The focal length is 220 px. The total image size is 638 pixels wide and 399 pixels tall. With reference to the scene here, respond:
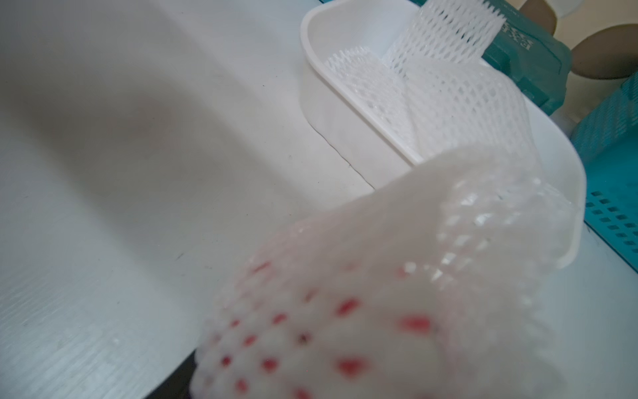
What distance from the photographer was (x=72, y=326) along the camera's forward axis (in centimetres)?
11.5

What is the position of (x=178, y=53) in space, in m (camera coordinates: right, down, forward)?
(-0.133, -0.121, 0.203)

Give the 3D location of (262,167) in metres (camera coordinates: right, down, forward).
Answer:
(-0.050, -0.022, 0.181)

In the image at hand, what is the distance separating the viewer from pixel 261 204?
16.8 cm

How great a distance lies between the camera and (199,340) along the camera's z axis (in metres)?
0.13

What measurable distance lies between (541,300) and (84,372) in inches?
13.08

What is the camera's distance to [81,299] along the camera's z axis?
12.0 centimetres

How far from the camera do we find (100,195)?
14.1 centimetres

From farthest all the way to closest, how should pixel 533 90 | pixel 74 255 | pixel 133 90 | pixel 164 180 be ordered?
pixel 533 90
pixel 133 90
pixel 164 180
pixel 74 255

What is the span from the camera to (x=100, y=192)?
0.14 meters

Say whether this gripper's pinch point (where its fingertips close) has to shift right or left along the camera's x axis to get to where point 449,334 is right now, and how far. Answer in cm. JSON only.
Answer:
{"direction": "right", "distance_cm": 8.1}

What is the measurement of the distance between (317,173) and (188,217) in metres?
0.10

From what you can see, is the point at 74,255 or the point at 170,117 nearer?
the point at 74,255

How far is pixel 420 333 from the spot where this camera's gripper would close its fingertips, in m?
0.04

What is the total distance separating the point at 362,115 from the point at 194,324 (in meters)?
0.16

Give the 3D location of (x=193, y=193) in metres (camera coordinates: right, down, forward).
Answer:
(-0.092, -0.001, 0.157)

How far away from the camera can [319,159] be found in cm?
19.9

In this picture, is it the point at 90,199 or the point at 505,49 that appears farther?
the point at 505,49

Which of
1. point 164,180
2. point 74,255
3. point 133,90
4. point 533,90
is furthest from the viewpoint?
point 533,90

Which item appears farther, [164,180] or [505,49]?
[505,49]

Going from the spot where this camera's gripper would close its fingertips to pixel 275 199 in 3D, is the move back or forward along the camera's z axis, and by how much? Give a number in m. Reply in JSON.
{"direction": "forward", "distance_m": 0.077}

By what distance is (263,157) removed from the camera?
184 mm

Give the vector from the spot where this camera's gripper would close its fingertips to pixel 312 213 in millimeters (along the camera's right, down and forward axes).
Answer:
(-9, -38, 81)

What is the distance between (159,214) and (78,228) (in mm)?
40

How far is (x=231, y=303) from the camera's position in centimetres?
13.0

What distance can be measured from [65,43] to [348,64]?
0.24m

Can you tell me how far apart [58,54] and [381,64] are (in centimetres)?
29.3
